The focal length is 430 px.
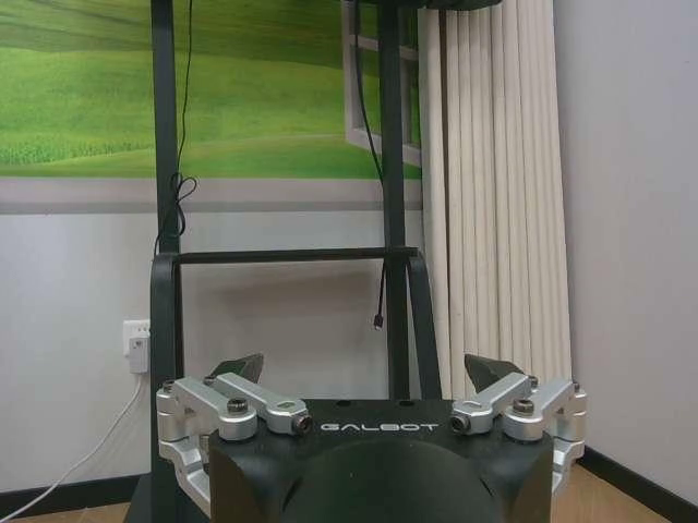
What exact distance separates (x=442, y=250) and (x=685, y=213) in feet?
1.606

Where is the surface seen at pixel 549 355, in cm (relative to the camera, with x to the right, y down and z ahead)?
(52.8, 23.2, 109.2)

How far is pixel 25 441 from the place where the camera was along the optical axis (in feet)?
3.182

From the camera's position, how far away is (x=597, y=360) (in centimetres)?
106.6

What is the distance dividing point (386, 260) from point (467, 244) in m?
0.201

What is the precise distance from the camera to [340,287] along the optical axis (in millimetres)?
1129

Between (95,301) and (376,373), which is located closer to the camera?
(95,301)

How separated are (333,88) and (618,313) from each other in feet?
2.939

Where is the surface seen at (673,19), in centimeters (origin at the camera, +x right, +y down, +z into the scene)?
(66.3, -49.8, 85.3)

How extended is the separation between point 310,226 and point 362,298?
9.28 inches

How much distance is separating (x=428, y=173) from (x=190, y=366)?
29.88 inches

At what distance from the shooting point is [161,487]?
0.729m

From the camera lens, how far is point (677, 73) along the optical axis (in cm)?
84.8

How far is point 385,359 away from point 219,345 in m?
0.436

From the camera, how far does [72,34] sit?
976mm

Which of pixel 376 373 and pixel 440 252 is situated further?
pixel 376 373

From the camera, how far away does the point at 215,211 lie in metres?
1.057

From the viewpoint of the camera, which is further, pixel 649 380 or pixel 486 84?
pixel 486 84

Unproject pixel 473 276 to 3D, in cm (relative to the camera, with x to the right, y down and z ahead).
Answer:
(31.8, 2.6, 104.5)

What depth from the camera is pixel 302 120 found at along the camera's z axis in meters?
1.098

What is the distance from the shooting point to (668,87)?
0.866m
